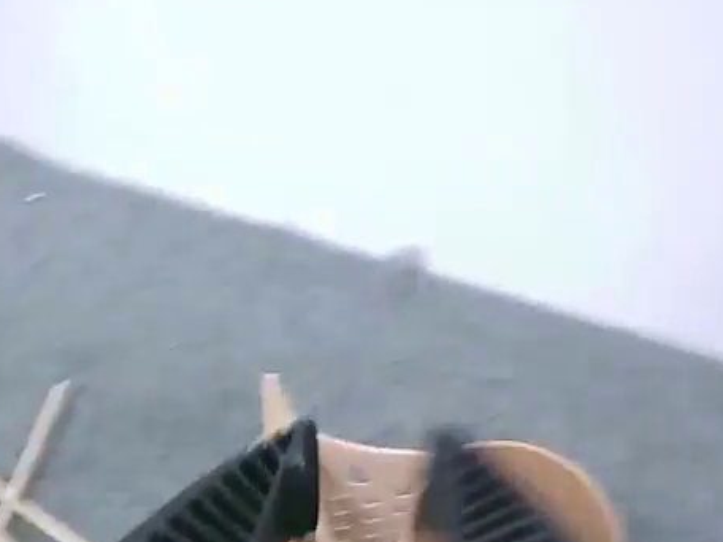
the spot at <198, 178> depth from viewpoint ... 26 in
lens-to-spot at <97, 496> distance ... 17 in
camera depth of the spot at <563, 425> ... 18 in
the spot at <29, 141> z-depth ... 29 in
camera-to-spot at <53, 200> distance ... 26 in
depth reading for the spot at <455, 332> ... 21 in
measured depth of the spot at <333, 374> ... 20 in
